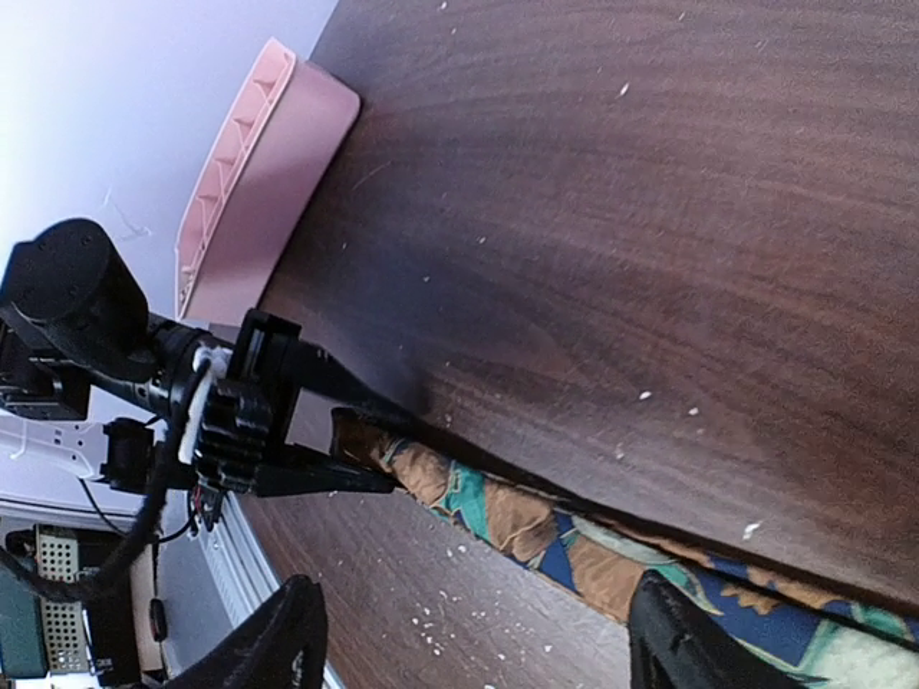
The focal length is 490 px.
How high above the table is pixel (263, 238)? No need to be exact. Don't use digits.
three centimetres
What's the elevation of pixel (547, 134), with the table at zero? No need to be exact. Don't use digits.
zero centimetres
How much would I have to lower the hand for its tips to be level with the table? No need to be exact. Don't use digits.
ten centimetres
